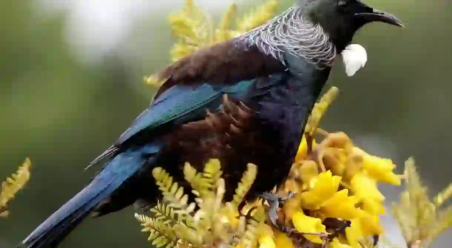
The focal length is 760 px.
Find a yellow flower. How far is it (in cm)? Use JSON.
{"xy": [378, 167], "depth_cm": 47.2}
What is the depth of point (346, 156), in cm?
46.9
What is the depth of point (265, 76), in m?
0.51
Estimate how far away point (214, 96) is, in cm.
51.2
